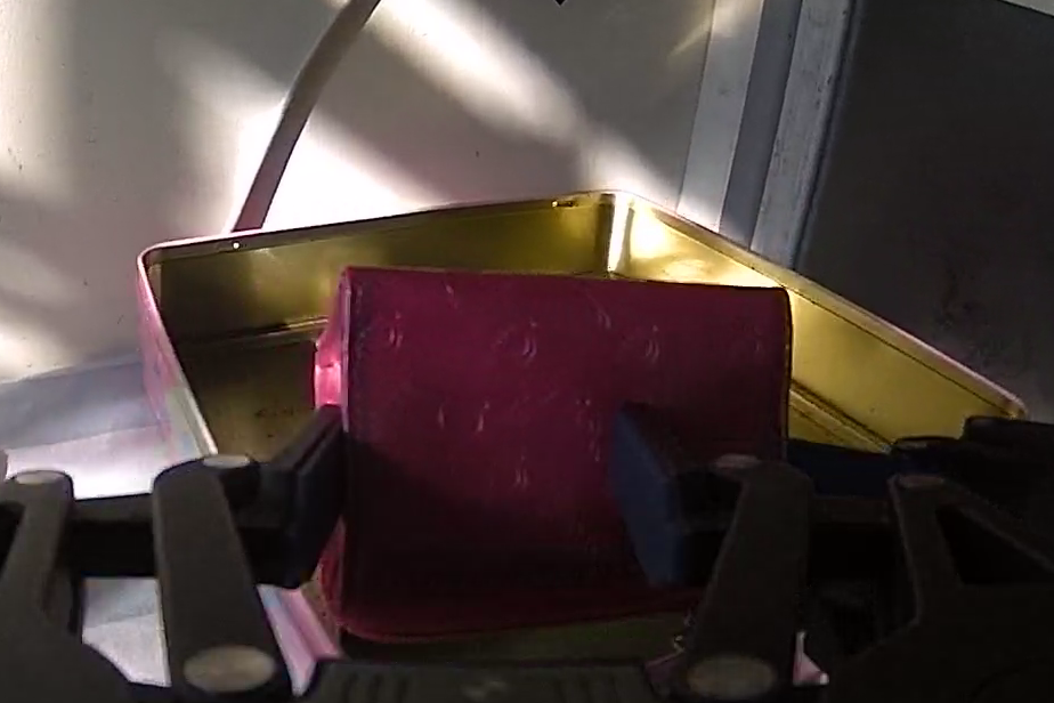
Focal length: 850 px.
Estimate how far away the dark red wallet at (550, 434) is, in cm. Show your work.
Physical size ≈ 6.2 cm
Opposite edges: (544, 625), (555, 276)
Apparent size = sqrt((555 - 544)^2 + (625 - 276)^2) = 349 px
Depth = focal length * physical size / apparent size = 850 * 6.2 / 349 = 15.1 cm
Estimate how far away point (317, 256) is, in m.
0.450
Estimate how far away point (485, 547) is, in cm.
13.6
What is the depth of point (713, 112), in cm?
63.5
